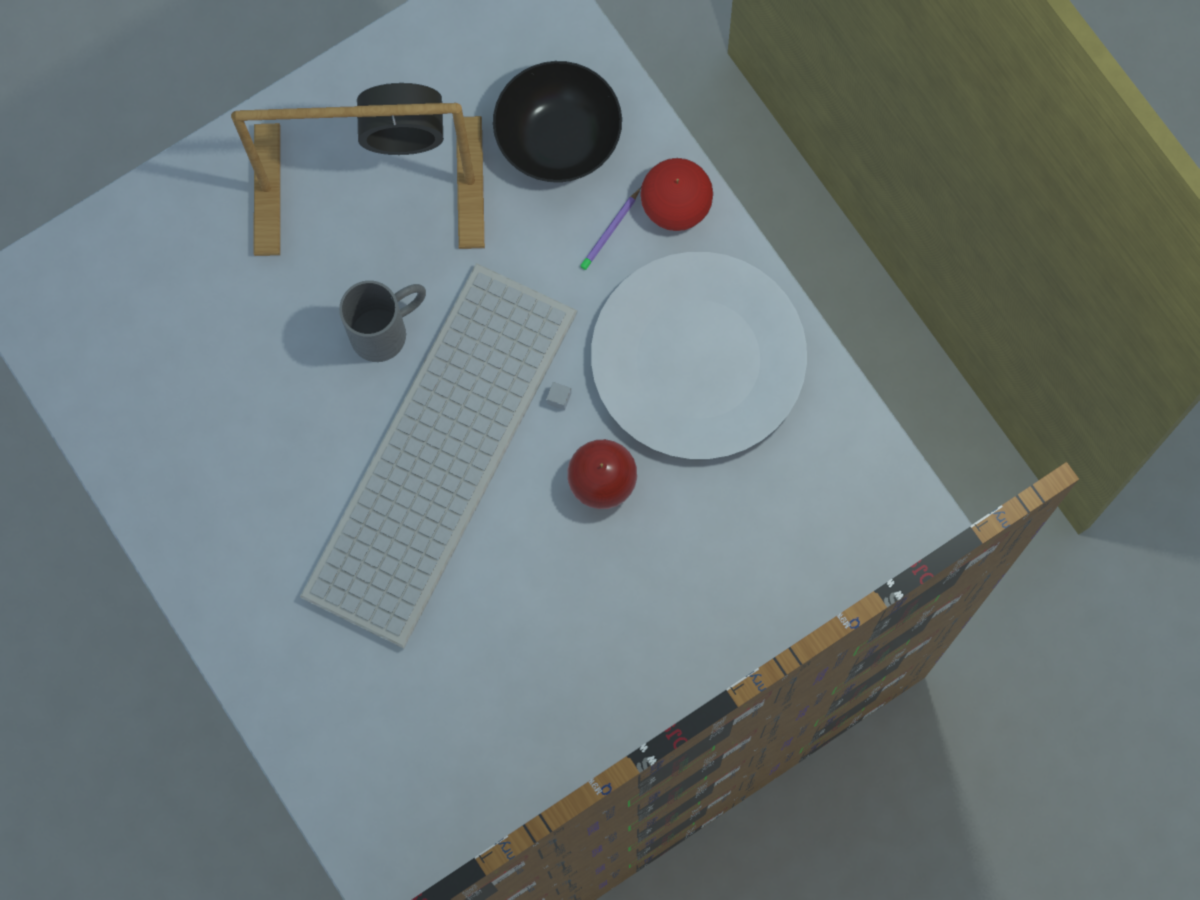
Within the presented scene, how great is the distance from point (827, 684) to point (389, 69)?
89.2 cm

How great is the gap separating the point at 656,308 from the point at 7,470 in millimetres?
1278

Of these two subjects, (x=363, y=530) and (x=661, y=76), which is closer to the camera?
(x=363, y=530)

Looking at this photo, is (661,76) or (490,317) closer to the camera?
(490,317)

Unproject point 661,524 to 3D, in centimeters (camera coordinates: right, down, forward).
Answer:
(6.9, 8.4, 275.5)

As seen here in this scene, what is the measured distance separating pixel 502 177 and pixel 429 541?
1.453 ft

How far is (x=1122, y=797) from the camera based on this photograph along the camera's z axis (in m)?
3.510

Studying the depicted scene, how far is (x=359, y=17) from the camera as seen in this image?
12.513 feet

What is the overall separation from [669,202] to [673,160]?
0.054 m

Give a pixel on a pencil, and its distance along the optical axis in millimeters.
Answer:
[609, 230], 2831 millimeters

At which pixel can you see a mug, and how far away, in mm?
[377,318], 2813 mm

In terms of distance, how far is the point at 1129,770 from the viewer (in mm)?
3519

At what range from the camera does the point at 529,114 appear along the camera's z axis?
112.88 inches

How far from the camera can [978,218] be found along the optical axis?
3176 millimetres

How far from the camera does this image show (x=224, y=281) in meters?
2.830

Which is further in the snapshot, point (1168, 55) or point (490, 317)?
point (1168, 55)

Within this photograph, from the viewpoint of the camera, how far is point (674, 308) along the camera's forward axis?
2811 mm

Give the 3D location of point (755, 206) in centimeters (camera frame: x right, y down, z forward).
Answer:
(23.7, -37.1, 373.1)

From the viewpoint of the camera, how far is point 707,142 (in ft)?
12.326
